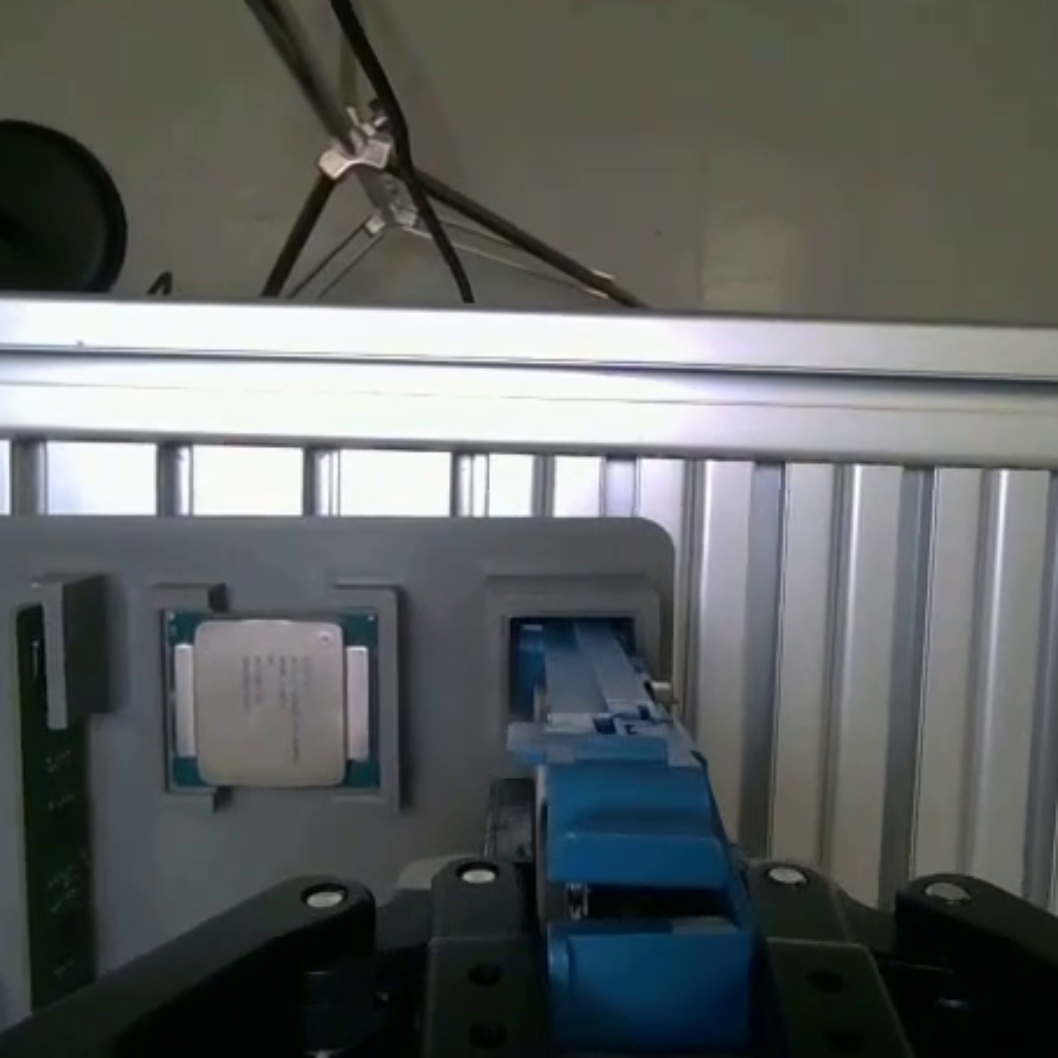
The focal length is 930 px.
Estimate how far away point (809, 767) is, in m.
0.252
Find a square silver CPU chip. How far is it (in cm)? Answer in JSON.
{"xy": [269, 676], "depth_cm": 22.9}
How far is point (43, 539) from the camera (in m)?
0.239
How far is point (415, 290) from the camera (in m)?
1.019
